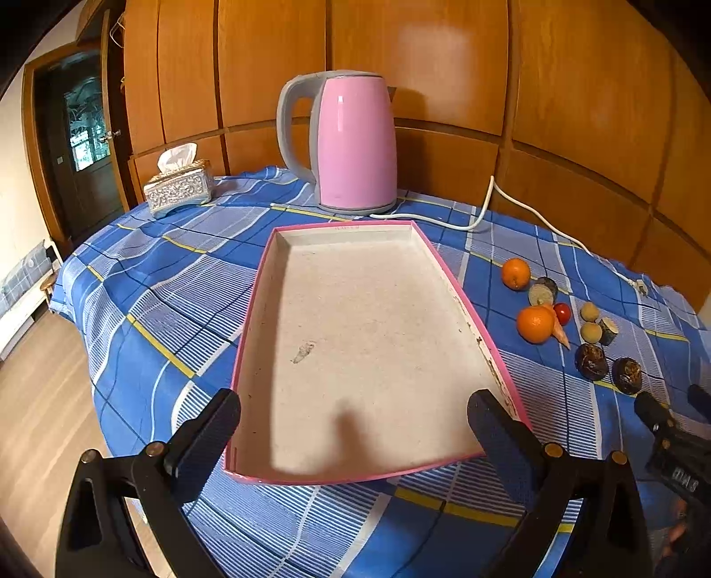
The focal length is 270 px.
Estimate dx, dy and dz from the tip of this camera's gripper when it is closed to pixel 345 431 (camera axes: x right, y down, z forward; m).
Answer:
(-0.005, 0.045, 0.037)

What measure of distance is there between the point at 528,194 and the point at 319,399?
0.538 metres

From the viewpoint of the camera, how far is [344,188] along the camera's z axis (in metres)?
0.392

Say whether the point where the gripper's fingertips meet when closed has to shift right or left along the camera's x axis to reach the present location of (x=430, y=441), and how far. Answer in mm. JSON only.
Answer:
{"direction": "right", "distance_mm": 51}

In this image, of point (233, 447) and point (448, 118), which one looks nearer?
point (233, 447)

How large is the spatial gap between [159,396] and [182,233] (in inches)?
13.96

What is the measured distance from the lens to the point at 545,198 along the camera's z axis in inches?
16.37

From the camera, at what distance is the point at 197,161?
1.687 ft

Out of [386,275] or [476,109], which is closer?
[386,275]

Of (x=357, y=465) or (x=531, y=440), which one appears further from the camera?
(x=357, y=465)

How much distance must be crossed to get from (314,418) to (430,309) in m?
0.149

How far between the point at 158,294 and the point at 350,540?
33.2 centimetres

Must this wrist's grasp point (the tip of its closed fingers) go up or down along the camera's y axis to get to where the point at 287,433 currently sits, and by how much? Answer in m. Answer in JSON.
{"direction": "down", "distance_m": 0.047}

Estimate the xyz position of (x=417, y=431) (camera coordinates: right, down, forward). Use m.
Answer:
(0.042, 0.081, 0.166)

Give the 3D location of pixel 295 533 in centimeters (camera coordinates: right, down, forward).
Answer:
(-3.7, 14.3, 12.8)

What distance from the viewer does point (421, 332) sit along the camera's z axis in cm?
23.4

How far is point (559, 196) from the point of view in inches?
15.65

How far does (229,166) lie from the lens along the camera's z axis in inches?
27.69

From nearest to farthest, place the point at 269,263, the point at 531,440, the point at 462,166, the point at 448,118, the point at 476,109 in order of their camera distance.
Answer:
the point at 531,440 < the point at 269,263 < the point at 476,109 < the point at 448,118 < the point at 462,166

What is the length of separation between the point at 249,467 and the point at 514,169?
603 mm

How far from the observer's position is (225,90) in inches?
20.65

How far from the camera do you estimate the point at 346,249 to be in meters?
0.340

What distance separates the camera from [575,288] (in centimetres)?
30.4

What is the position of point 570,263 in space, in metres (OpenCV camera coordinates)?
(0.373, -0.079, 0.355)

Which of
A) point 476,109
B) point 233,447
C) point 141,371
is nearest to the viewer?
point 233,447

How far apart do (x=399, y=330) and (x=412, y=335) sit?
1.2 centimetres

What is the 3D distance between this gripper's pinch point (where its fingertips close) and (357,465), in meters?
0.065
